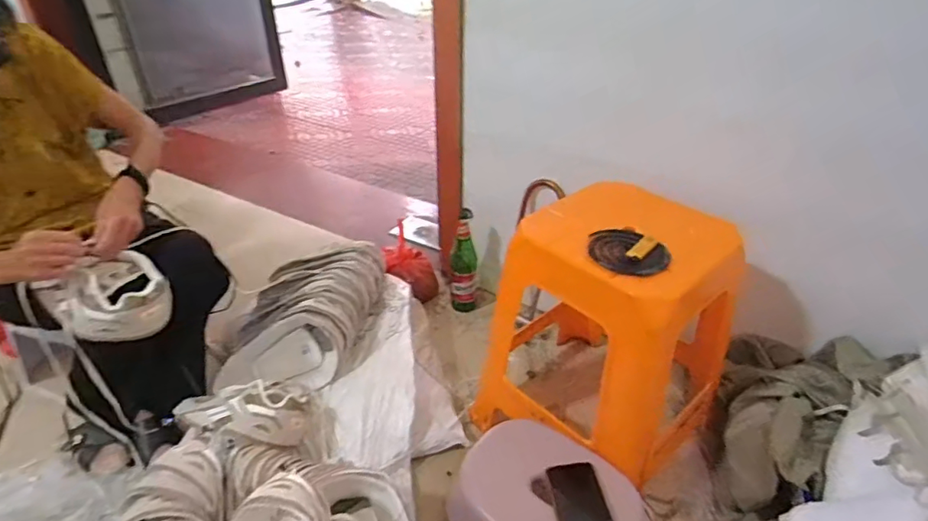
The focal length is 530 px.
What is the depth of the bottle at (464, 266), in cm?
138.1
